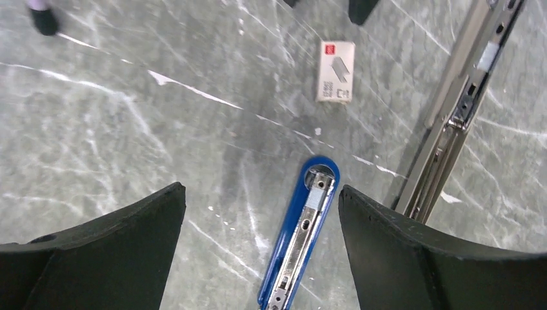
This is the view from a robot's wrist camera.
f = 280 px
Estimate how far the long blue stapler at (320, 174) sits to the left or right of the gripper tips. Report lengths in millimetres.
The side offset from the fingertips to the long blue stapler at (320, 174) works out to 48 mm right.
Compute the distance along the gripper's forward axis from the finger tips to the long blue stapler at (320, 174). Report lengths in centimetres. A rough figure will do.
Looking down the gripper's axis, the fingertips are behind the long blue stapler at (320, 174) by 7 cm.
